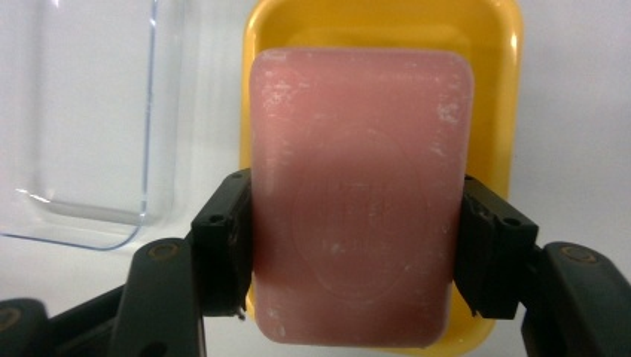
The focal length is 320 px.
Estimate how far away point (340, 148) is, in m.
0.06
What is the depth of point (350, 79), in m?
0.06
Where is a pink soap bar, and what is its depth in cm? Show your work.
Position in the image: (360, 194)
Opposite edges: (251, 195), (459, 199)
Size in the image = sqrt((459 - 251)**2 + (199 - 195)**2) = 208 px
True size ~ 4.5 cm
Distance = focal length * true size / size in the image = 320 * 4.5 / 208 = 6.9 cm
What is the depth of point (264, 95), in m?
0.06
